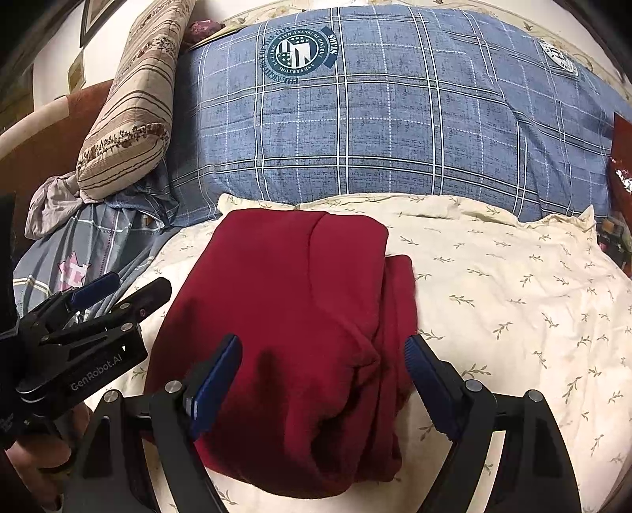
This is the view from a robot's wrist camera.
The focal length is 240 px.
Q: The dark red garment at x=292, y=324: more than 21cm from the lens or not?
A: nope
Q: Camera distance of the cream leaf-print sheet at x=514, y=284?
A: about 19.9cm
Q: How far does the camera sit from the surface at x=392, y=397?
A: about 12.0cm
